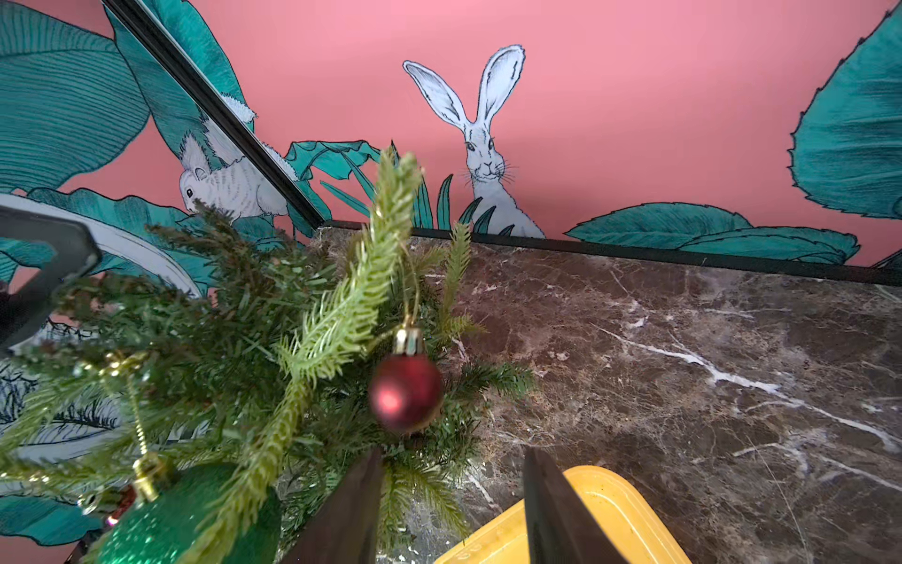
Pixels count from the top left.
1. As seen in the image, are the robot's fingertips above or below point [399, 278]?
below
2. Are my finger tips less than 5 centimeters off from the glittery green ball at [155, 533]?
no
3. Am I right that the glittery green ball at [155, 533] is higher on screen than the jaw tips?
no
